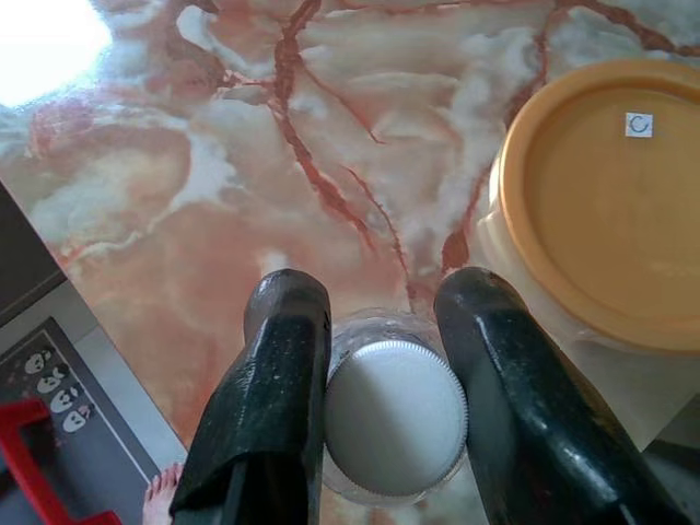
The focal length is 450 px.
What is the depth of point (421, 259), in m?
0.23
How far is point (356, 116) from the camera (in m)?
0.26
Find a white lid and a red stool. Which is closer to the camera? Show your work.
White lid: pixel (395, 398), depth ≈ 7.8 cm
Red stool: pixel (18, 415), depth ≈ 87.3 cm
Compare the depths: 7.8 < 87.3
Closer to the camera: white lid
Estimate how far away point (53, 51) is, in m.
0.27
